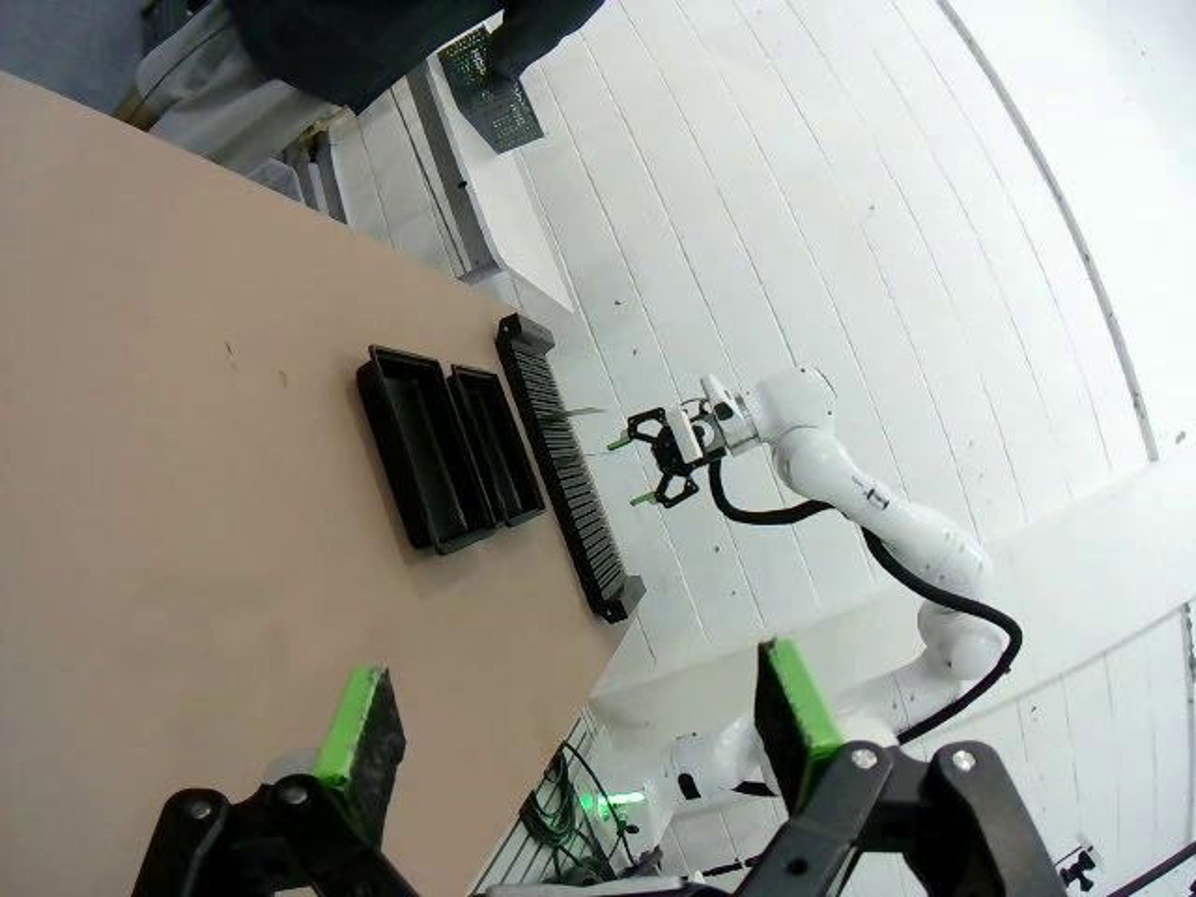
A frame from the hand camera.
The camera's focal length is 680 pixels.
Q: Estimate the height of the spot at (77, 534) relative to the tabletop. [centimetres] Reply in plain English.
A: It's 0.0 cm up.
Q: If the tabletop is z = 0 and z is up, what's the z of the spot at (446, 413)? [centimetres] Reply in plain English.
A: It's 2.3 cm up.
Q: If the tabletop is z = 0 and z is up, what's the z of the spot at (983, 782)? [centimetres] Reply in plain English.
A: It's 30.4 cm up.
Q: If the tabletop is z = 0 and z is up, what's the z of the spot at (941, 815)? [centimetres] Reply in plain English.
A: It's 29.7 cm up.
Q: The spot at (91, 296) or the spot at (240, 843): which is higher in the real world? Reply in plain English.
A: The spot at (240, 843) is higher.
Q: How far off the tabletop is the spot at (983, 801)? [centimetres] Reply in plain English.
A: It's 30.3 cm up.
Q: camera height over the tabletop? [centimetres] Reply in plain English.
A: It's 28.5 cm up.
